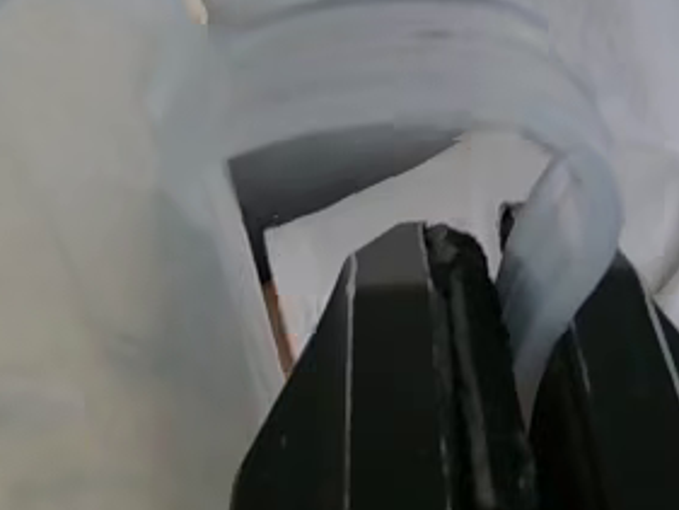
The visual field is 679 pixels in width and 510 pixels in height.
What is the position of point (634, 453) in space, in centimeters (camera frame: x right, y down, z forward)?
(1.9, 1.3, 6.2)

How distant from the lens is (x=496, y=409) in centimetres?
6.7

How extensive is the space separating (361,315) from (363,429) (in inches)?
0.40

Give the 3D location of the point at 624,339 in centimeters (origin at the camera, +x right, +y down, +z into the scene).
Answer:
(2.1, 0.6, 6.9)

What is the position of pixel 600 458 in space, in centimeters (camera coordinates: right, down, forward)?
(1.7, 1.3, 6.2)

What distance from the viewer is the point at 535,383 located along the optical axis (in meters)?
0.07

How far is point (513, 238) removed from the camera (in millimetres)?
73

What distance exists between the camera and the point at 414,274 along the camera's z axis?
0.241 feet

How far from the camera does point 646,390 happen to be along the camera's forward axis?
6.6 cm

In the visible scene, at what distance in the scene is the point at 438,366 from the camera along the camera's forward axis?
0.07 meters

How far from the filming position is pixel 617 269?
7.5 cm

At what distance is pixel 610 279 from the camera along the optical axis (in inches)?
2.90

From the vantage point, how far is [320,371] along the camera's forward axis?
68 millimetres
